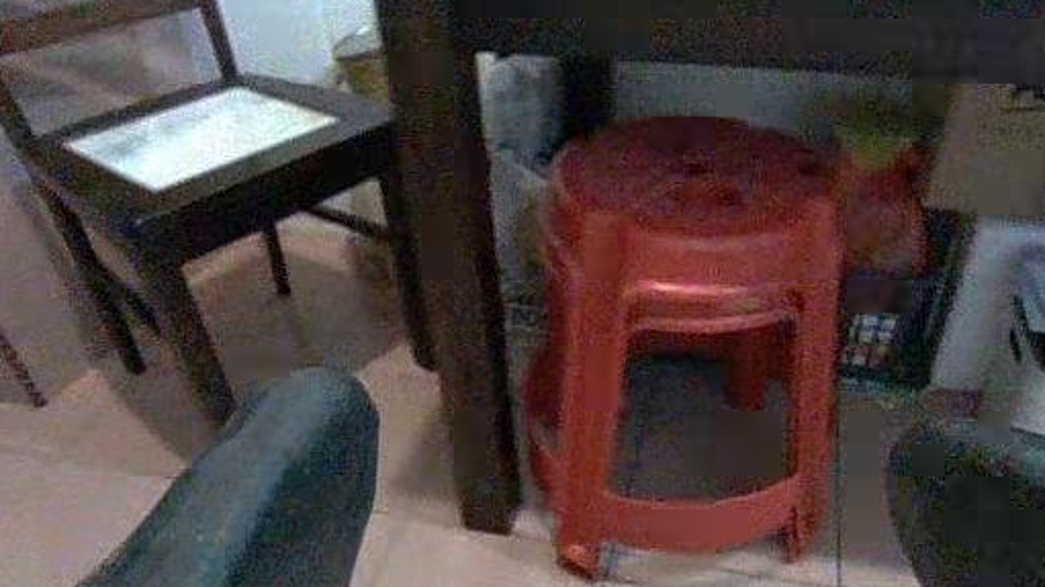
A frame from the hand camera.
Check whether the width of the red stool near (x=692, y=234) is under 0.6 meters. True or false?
true
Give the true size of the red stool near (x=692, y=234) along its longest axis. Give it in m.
0.47 meters
